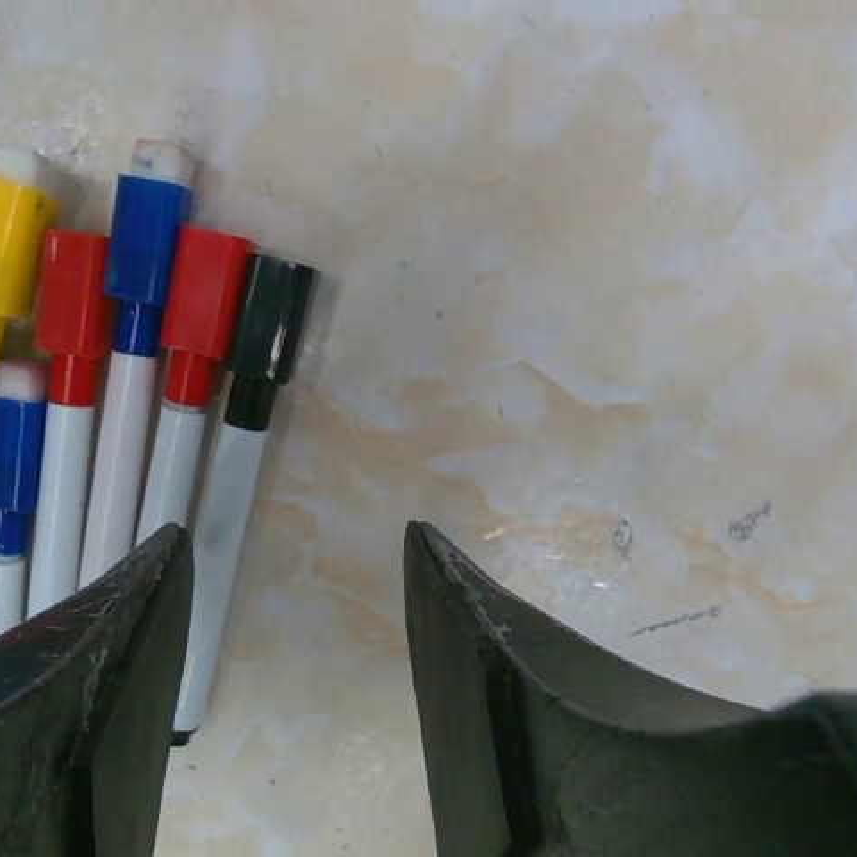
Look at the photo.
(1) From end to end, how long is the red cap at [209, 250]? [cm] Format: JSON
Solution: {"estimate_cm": 3.3}
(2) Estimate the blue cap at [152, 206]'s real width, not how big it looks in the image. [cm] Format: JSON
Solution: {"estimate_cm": 1.2}
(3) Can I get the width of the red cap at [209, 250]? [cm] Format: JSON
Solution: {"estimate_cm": 1.3}
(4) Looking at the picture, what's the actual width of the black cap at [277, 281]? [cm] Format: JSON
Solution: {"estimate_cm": 1.3}
